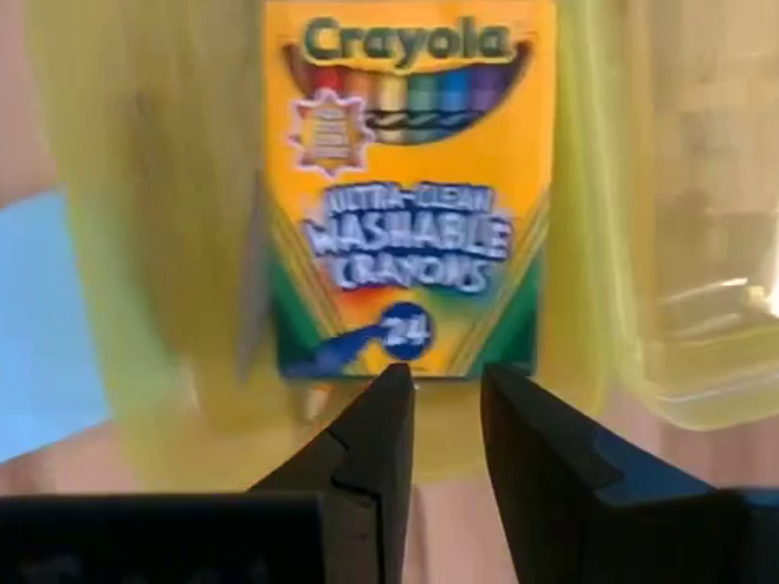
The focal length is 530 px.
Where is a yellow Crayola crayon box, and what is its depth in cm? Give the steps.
Location: (411, 96)
Opposite edges: (270, 188), (546, 188)
Apparent size = 546 − 270 = 276 px
True size ≈ 7.0 cm
Distance = focal length × true size ÷ apparent size = 530 × 7.0 ÷ 276 = 13.4 cm
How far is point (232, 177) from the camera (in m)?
0.174
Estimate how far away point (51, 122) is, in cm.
17.0
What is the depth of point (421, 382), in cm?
14.6
